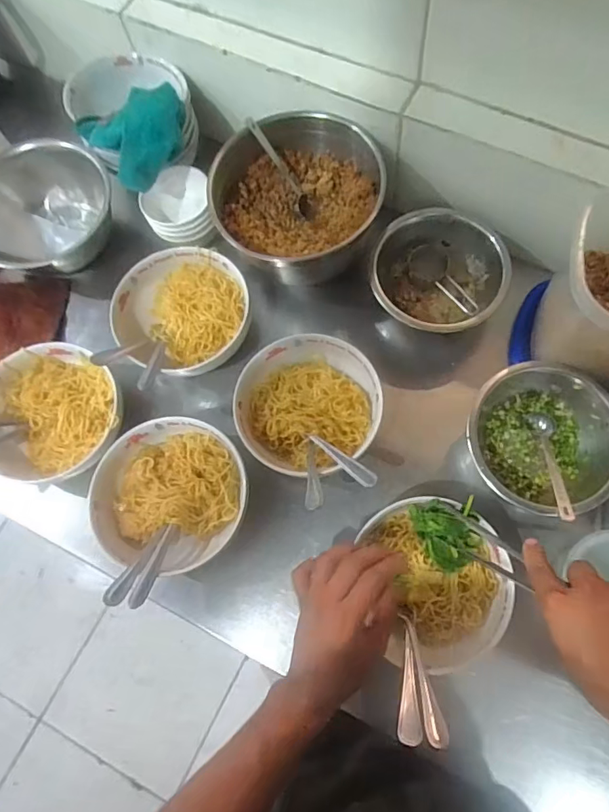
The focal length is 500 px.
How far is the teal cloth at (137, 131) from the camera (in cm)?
61.3
